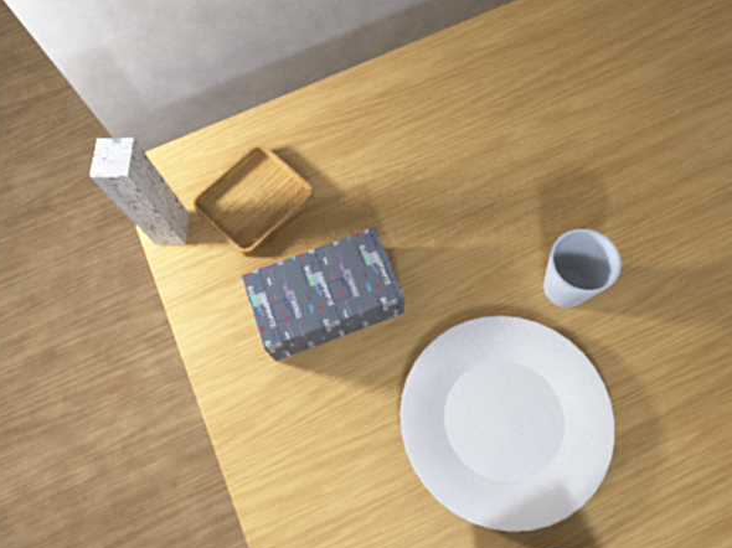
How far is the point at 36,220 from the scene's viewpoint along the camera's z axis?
1739 mm

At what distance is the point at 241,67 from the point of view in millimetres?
979

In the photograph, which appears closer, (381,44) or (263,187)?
(263,187)

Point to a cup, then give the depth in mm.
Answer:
[581, 267], 749 mm

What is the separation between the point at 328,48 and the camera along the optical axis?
1.027 meters

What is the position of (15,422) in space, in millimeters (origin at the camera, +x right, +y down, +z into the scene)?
(-889, 376, 1534)

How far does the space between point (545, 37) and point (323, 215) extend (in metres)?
0.429

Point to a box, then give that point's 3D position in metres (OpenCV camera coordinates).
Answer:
(139, 190), at (-0.251, -0.093, 0.671)

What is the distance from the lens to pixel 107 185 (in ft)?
2.169

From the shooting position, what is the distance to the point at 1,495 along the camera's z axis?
1.471 m

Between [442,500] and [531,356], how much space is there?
0.649 ft

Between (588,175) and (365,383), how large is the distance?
1.340 ft

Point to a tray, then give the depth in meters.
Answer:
(253,200), 0.827 meters

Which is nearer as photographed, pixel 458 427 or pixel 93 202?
pixel 458 427

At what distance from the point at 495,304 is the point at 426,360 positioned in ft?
0.385

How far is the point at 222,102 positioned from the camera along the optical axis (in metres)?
1.030

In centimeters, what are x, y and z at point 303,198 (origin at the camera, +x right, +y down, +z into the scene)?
(-8.5, -10.2, 82.3)

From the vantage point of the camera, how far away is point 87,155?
71.18 inches

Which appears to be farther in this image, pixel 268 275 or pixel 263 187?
pixel 263 187

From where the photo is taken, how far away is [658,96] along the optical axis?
2.798 feet
